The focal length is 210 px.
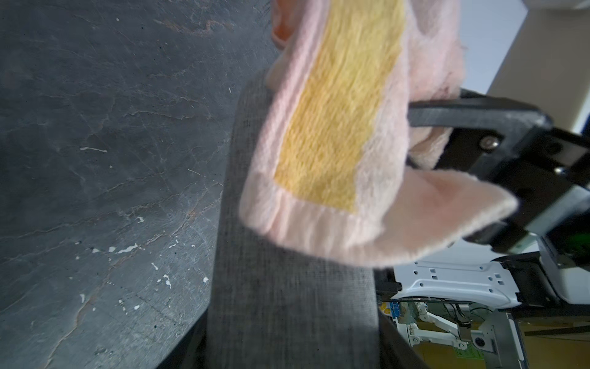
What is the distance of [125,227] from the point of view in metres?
0.161

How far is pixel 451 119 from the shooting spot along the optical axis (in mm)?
100

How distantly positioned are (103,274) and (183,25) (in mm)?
275

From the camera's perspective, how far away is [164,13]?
0.238 metres

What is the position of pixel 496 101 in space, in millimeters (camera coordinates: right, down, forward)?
(102, -40, 103)

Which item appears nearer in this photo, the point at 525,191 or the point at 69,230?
the point at 525,191

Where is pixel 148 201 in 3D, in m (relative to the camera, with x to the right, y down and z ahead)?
(-0.126, 0.012, 0.181)

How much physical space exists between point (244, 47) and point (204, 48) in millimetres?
123

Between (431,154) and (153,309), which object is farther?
(153,309)

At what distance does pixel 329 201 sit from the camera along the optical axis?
0.194 ft

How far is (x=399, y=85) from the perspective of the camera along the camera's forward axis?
0.060m

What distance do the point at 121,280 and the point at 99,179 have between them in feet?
0.236

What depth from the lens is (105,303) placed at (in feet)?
0.464

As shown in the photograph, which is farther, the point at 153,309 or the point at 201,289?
the point at 201,289

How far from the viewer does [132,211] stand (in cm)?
16.8

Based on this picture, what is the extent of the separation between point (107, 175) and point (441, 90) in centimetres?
22.5

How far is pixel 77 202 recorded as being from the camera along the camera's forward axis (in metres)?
0.140

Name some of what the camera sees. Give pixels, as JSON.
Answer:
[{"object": "eyeglass case", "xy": [287, 304]}]
